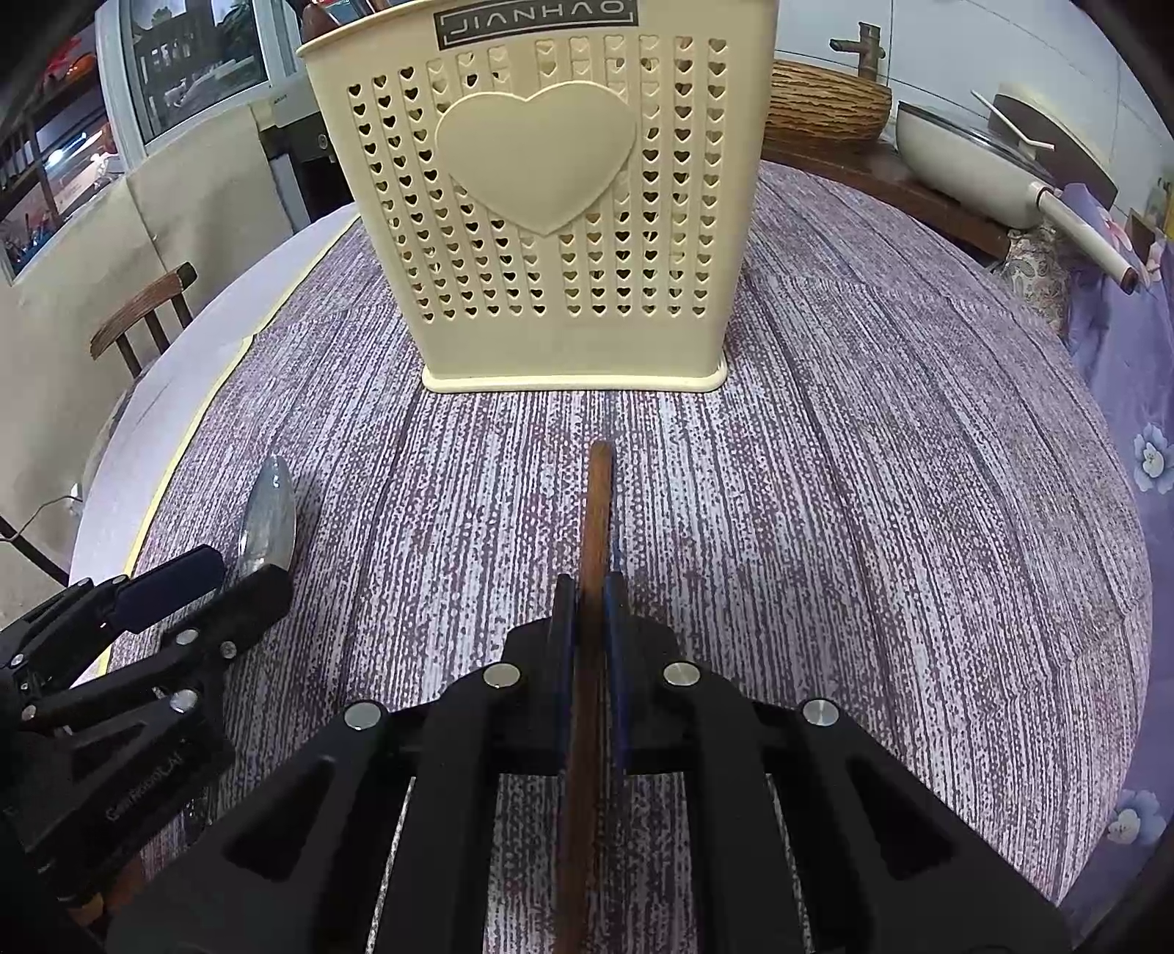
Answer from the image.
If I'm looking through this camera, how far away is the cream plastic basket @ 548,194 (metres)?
Roughly 0.115m.
